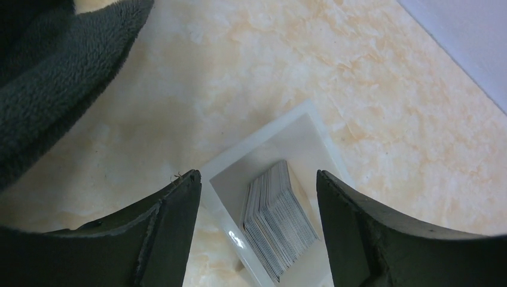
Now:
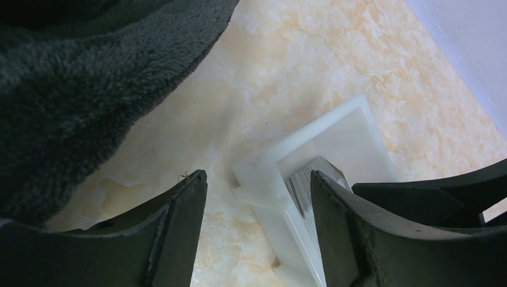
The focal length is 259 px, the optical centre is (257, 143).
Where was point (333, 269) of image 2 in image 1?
on the gripper
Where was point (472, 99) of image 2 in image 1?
[457, 69]
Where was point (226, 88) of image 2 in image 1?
[175, 104]
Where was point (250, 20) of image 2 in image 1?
[194, 29]
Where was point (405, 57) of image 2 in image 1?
[375, 37]
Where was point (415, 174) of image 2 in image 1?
[393, 158]
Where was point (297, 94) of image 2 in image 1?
[254, 97]
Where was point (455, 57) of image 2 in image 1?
[435, 28]
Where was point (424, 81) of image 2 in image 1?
[399, 60]
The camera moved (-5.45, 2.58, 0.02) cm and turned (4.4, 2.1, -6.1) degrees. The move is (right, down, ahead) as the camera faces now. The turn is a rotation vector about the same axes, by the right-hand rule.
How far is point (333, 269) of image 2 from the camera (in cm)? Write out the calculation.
Same point in image 1: it moves with the camera, so can't triangulate
Depth: about 10.5 cm
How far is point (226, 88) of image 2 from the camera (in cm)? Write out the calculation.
Same point in image 1: (175, 104)
Lens distortion: small
Corrected for the turn = (175, 104) rotated by (-4.4, -2.1, 6.1) degrees = (169, 115)
Shift in x = 169 - 226 = -57 px
Pixels from centre = 169 - 257 = -88 px
Depth = (focal length * move right - pixels from centre * move ahead) / shift = (259 * (-5.45) - (-88) * 0.02) / (-57) = (-1411.55 - (-1.76)) / (-57) = -1409.79 / (-57) = 24.7 cm
